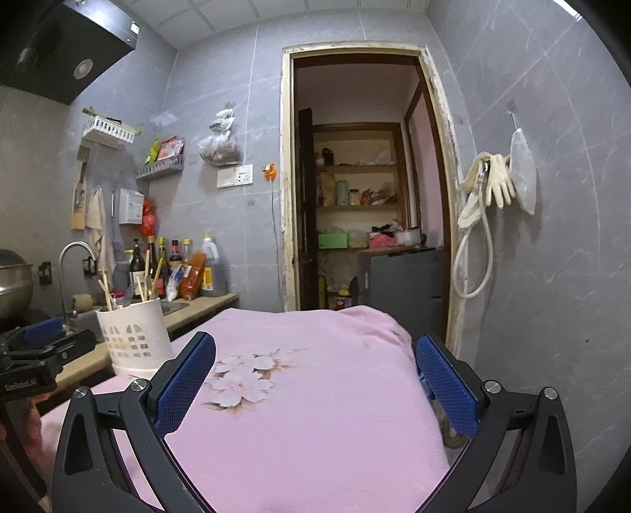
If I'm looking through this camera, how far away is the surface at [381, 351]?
approx. 40.1 centimetres

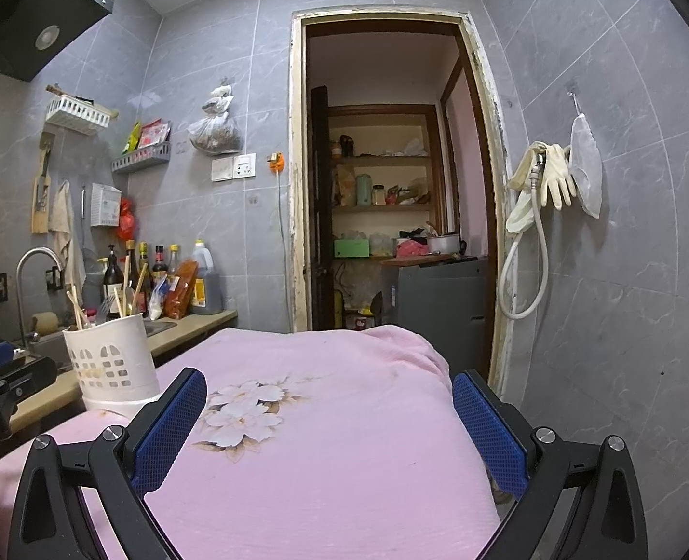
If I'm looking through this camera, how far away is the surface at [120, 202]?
approx. 88.5 centimetres

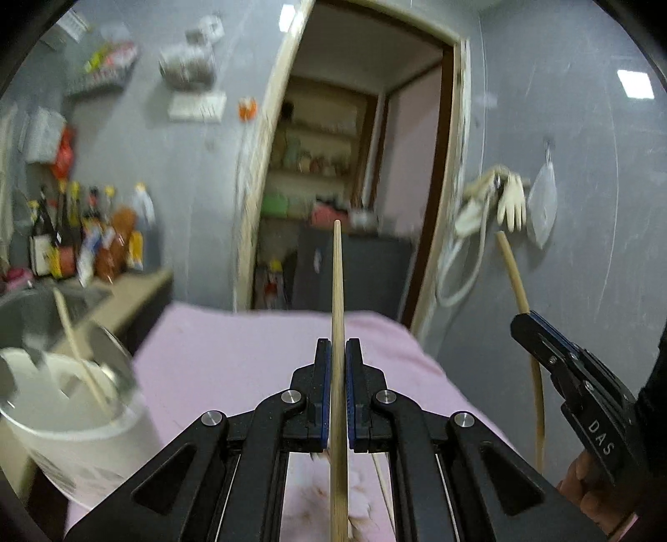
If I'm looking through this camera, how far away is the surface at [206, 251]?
approx. 68.8 centimetres

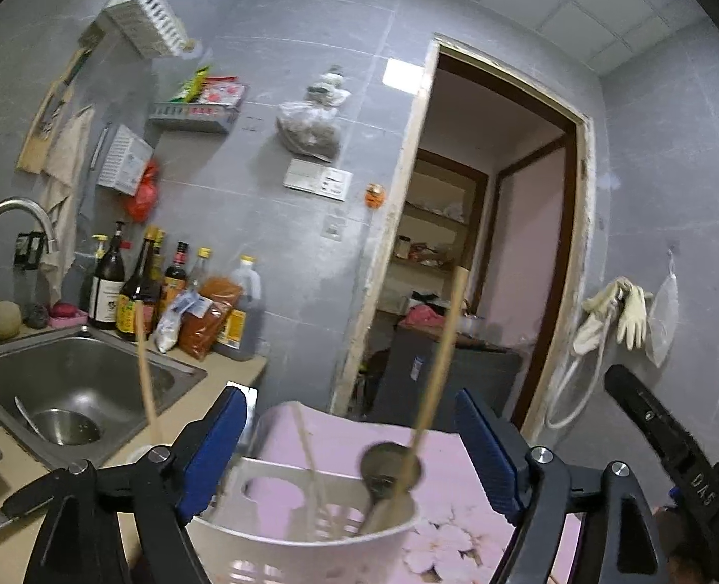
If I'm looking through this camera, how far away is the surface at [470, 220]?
approx. 213.2 centimetres

